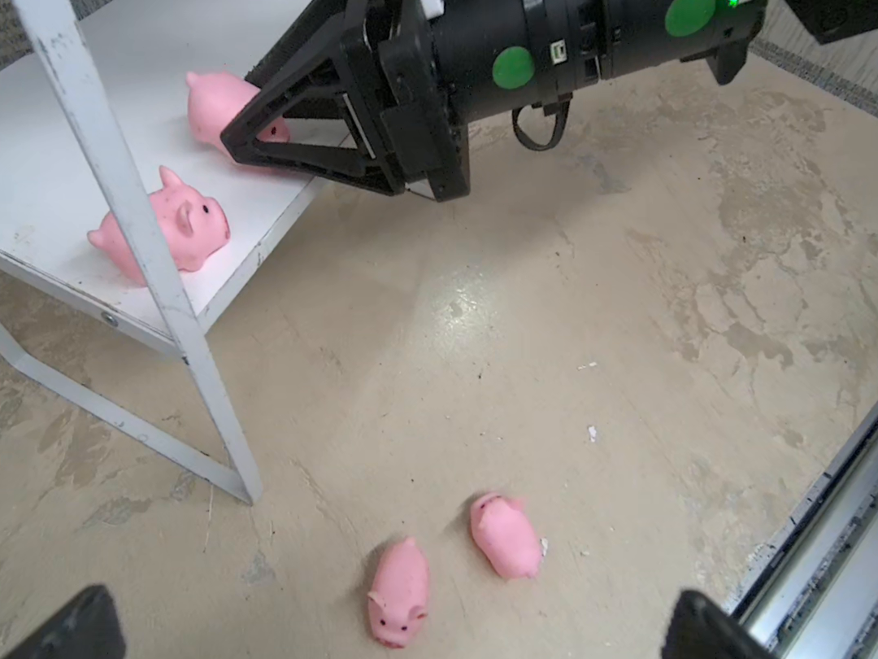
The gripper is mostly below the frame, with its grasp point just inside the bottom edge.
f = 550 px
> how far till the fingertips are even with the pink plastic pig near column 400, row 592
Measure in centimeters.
roughly 13.2 centimeters
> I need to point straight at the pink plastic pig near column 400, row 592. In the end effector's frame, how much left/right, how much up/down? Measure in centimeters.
right: 0.3 centimeters, down: 16.4 centimeters
